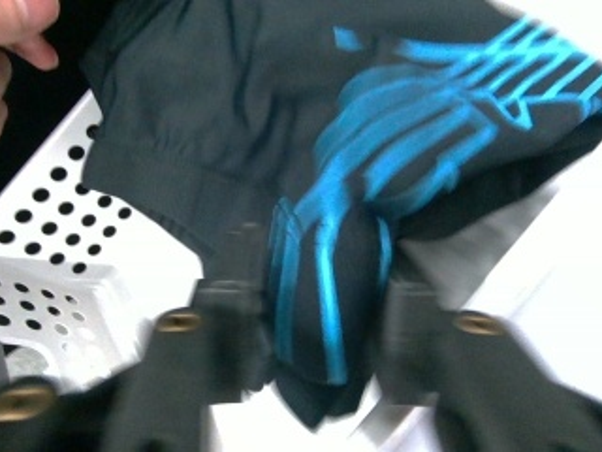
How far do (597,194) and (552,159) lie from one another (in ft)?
0.186

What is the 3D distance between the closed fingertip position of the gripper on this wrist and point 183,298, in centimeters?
13.7

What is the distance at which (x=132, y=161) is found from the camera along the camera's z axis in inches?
6.92

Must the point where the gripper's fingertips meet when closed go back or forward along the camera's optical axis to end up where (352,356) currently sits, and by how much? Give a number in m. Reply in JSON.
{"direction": "back", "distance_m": 0.028}

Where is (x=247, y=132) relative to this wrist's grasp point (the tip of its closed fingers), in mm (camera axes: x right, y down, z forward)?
(-20, -44, 50)

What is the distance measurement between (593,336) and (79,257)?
0.828 ft

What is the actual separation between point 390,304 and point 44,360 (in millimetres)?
177

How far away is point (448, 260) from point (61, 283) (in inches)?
8.50

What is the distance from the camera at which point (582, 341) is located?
0.493 ft

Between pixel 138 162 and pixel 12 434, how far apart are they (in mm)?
144

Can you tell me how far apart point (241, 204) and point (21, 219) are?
0.441ft

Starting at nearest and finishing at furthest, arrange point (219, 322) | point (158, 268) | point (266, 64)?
point (219, 322)
point (266, 64)
point (158, 268)

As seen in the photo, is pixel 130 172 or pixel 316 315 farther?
pixel 130 172

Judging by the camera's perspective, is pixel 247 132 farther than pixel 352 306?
Yes

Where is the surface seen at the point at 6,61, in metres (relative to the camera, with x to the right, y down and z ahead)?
(-0.132, -0.074, 0.171)

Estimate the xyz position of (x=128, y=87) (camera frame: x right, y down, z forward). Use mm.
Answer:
(-77, -62, 176)

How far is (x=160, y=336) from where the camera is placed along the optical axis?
6.4 centimetres

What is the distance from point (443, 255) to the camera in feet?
0.591

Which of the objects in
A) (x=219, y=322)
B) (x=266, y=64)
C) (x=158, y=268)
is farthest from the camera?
(x=158, y=268)

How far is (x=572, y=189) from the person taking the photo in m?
0.170

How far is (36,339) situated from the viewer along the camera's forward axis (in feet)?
0.610

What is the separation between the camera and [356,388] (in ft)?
0.285

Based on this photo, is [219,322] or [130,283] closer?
[219,322]

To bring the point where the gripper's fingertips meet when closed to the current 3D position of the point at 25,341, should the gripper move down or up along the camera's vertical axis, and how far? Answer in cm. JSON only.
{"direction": "down", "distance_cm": 4.8}

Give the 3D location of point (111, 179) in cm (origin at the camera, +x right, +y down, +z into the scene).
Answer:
(-8.7, -2.1, 18.1)

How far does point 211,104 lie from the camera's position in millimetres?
167

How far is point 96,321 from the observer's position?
9.23 inches
